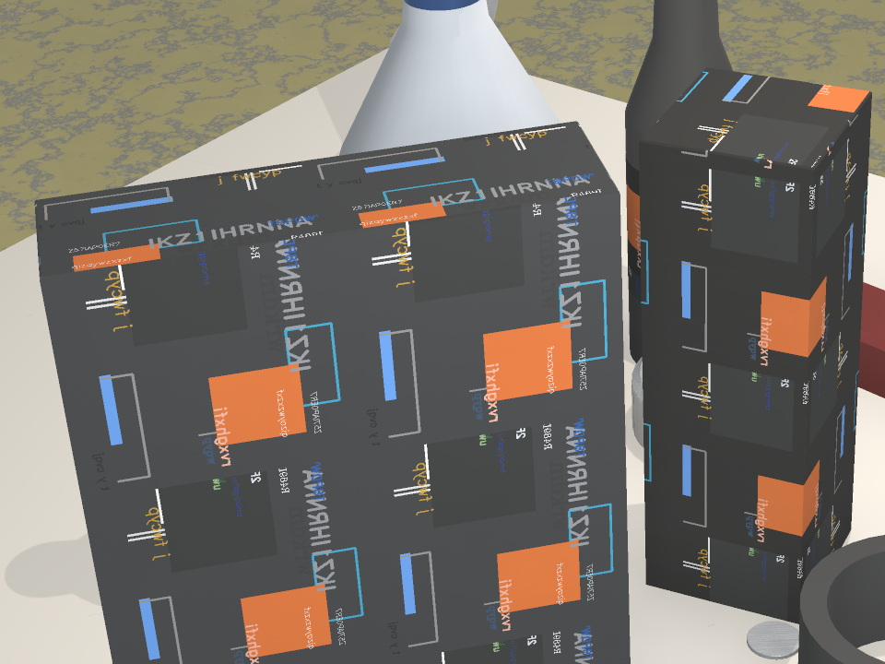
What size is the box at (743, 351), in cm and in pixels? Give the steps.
Physical span ≈ 23.2 cm
Opposite edges: (732, 605), (757, 75)
Apparent span = √((757 − 732)² + (605 − 75)²) = 531 px
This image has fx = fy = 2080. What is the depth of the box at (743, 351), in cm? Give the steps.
Depth = focal length × physical span ÷ apparent span = 2080 × 23.2 ÷ 531 = 90.9 cm
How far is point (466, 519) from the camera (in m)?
0.736
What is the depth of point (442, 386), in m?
0.706
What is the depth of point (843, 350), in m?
0.877
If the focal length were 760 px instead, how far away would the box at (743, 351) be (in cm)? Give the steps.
Depth = focal length × physical span ÷ apparent span = 760 × 23.2 ÷ 531 = 33.2 cm
